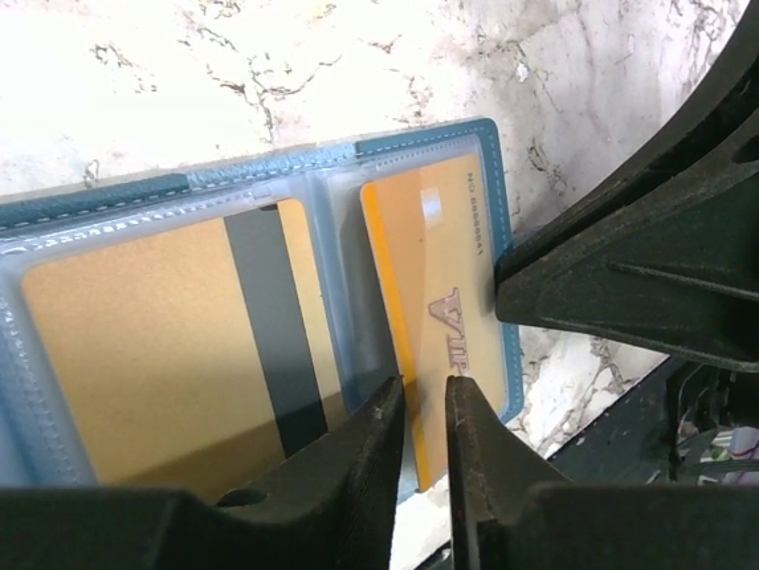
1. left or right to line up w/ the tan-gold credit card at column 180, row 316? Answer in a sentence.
Compared with the jaws, the tan-gold credit card at column 180, row 316 is off to the left.
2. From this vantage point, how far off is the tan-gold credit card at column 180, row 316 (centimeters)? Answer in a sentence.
The distance between the camera and the tan-gold credit card at column 180, row 316 comes out to 10.5 cm.
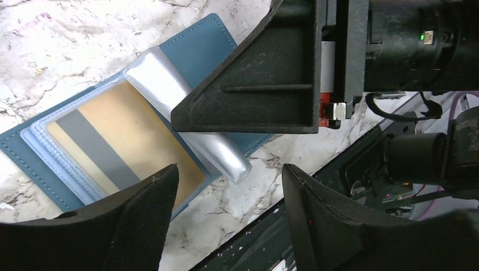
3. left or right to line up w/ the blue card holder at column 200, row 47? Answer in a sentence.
Compared with the jaws, the blue card holder at column 200, row 47 is off to the left.
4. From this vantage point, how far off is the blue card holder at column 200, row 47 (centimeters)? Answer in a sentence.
The distance between the camera and the blue card holder at column 200, row 47 comes out to 19.6 cm.
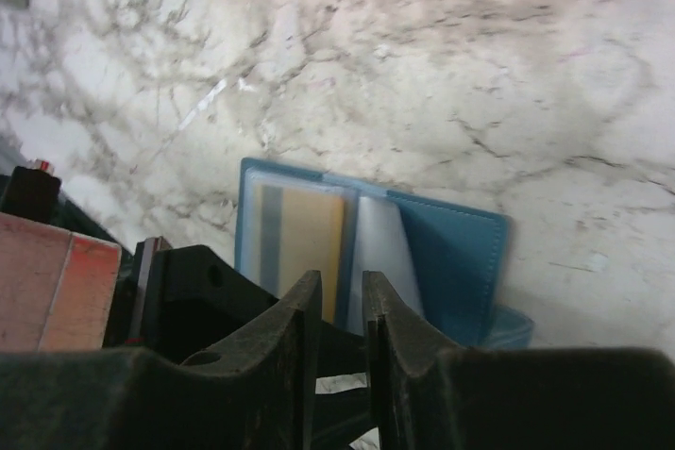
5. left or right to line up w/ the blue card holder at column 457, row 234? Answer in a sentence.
Compared with the jaws, the blue card holder at column 457, row 234 is off to the right.
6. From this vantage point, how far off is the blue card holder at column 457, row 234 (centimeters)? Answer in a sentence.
The distance between the camera and the blue card holder at column 457, row 234 comes out to 18.3 cm.
